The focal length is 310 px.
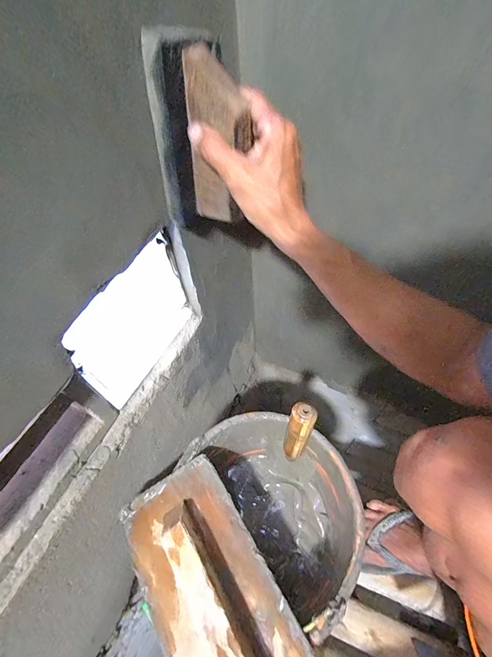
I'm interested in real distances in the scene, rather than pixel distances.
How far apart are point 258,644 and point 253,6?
2.345ft

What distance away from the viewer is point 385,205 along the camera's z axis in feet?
1.440

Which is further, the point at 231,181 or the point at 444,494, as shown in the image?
the point at 231,181

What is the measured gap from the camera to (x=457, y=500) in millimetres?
218

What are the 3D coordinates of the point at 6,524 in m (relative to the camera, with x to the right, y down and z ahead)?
(-0.268, 0.219, 0.343)

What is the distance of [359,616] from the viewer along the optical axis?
0.518 meters

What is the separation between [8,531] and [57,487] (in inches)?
2.27

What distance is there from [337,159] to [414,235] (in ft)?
0.518

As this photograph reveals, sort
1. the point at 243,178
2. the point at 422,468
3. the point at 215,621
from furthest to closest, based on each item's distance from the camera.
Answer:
the point at 215,621
the point at 243,178
the point at 422,468

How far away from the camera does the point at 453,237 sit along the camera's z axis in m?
0.429

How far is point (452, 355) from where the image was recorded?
12.59 inches

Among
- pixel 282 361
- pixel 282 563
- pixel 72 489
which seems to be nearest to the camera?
pixel 72 489

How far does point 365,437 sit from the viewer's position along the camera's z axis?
1088 mm

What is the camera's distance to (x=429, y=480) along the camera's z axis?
0.799 ft

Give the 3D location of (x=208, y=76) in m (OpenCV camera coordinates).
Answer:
(-0.034, -0.225, 0.275)

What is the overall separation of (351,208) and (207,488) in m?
0.468

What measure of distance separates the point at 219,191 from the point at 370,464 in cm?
112.4

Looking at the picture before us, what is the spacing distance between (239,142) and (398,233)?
0.947 feet

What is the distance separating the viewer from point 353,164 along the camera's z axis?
417mm

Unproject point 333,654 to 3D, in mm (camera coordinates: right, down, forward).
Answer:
(146, 540, 510)

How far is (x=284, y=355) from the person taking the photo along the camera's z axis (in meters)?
0.843

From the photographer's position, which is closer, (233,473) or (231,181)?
(231,181)

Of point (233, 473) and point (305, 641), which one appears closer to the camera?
point (305, 641)
